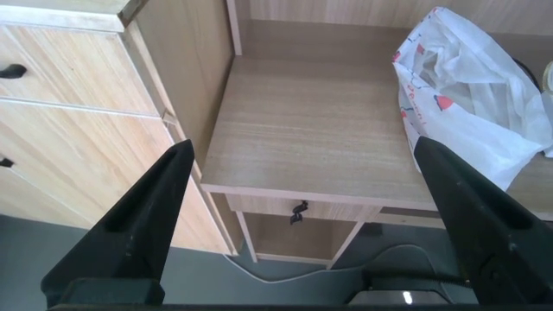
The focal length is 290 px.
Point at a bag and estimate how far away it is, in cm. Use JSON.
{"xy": [471, 104], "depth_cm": 53.0}
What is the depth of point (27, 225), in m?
1.15
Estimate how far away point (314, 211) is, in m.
0.52
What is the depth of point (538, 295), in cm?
6.8
